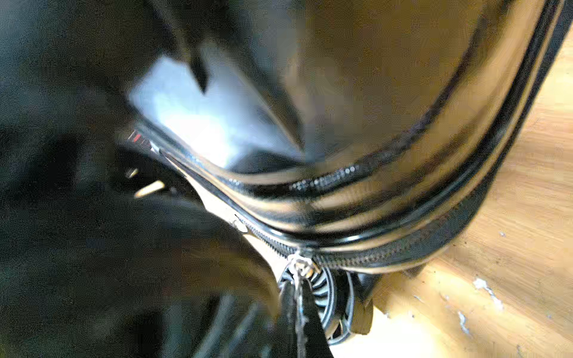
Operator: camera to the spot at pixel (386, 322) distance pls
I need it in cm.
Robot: 14.1 cm
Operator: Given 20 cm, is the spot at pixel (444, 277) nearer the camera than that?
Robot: yes
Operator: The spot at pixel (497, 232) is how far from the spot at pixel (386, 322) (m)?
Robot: 0.093 m
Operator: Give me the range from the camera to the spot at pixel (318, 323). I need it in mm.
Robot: 72 mm
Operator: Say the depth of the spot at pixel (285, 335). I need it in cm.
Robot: 6.6 cm
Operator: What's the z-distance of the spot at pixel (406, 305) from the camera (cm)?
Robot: 13.9 cm
